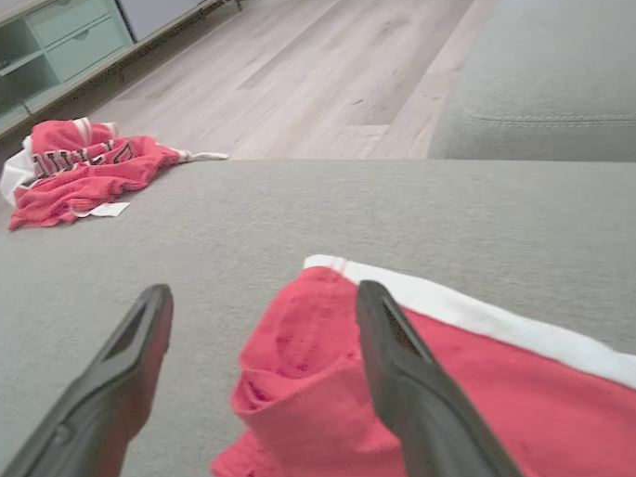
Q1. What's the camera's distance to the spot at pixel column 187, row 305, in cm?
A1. 29.3 cm

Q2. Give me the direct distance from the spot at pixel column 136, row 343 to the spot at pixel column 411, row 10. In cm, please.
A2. 215.1 cm

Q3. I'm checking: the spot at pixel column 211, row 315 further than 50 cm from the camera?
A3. Nope

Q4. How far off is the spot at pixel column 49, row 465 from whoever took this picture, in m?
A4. 0.057 m

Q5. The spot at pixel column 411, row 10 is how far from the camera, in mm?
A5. 1967 mm

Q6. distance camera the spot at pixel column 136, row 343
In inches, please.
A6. 3.2 in

